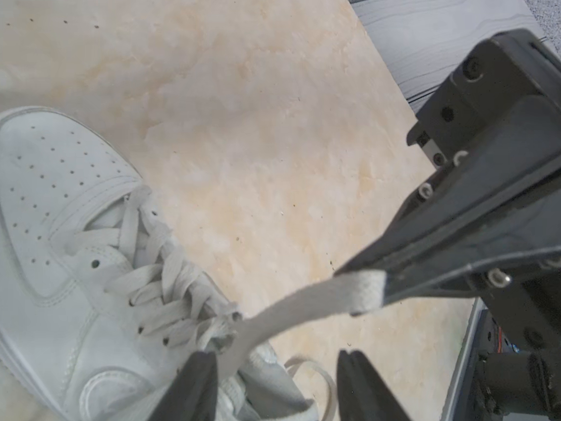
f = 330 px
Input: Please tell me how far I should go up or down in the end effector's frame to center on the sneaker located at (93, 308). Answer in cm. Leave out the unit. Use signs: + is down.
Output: 3.5
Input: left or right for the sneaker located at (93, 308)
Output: left
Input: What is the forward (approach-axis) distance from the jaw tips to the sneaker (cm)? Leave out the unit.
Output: 4.9
